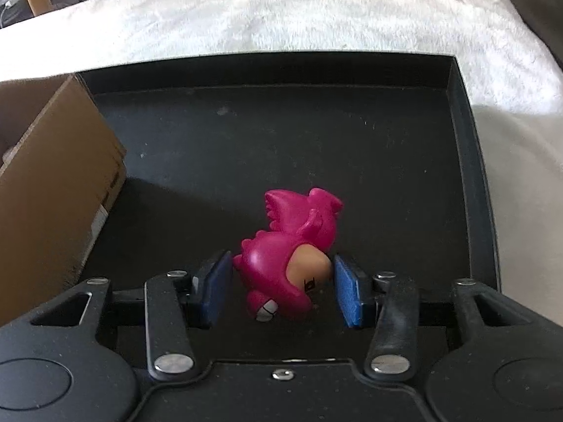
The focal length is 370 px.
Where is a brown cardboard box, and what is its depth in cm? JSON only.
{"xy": [26, 241], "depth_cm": 14.9}
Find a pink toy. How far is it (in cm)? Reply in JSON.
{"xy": [312, 214], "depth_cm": 13.8}
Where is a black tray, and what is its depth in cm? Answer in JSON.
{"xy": [381, 130], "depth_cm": 24.7}
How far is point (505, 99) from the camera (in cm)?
25.6
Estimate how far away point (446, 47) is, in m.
0.323
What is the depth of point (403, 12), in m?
0.382
